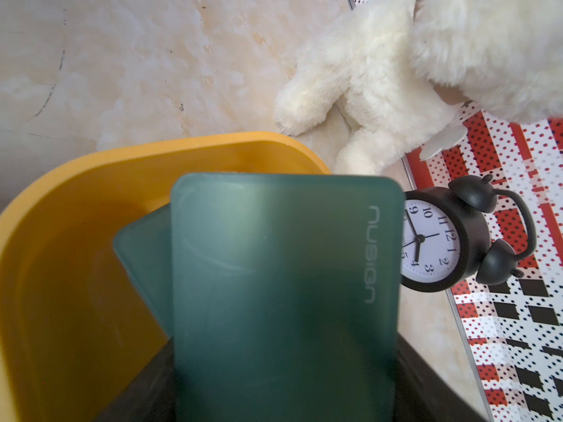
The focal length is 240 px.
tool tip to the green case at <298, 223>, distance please about 0.055 m
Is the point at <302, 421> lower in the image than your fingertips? yes
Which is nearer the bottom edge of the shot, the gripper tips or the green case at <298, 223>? the gripper tips
